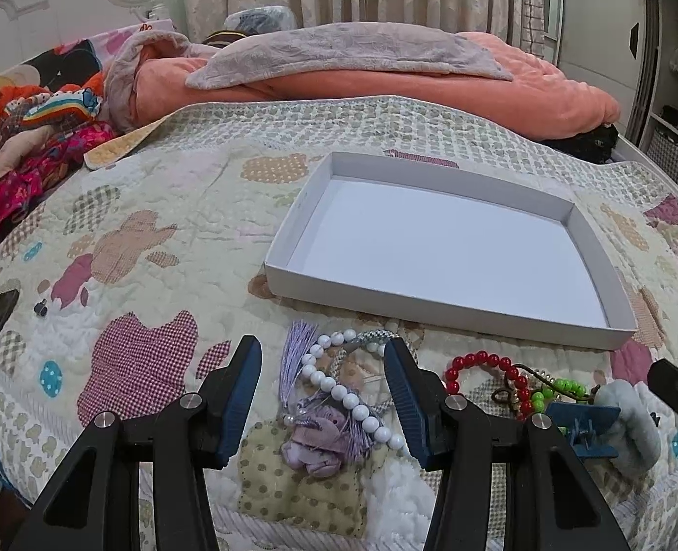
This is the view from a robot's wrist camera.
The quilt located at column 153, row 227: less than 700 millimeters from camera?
Yep
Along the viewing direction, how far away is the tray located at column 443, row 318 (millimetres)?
About 206 millimeters
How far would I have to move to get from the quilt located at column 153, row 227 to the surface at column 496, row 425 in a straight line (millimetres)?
About 365 millimeters
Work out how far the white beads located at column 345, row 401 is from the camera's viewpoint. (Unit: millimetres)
About 167 millimeters
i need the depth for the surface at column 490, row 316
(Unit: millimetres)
About 192 millimeters
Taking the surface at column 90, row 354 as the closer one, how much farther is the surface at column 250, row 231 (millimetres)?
About 112 millimeters
